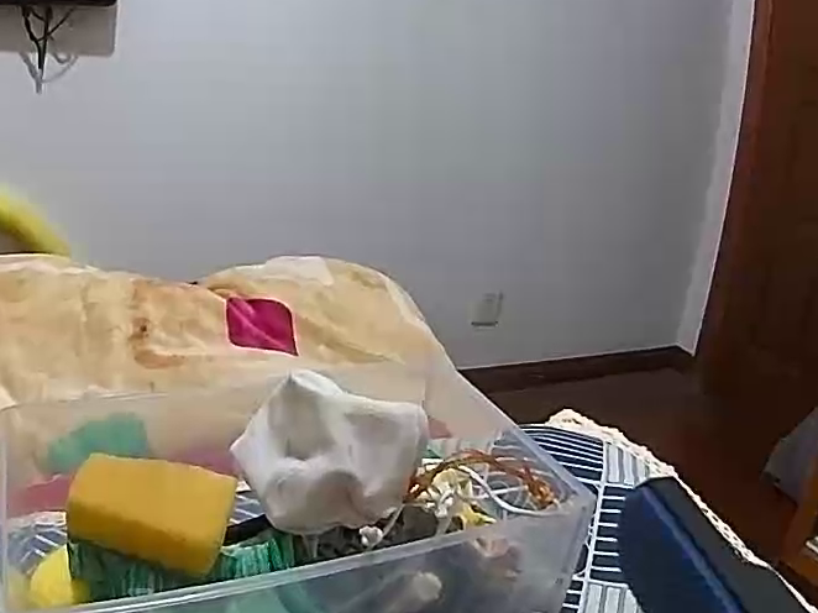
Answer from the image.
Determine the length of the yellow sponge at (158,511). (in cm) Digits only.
6.3
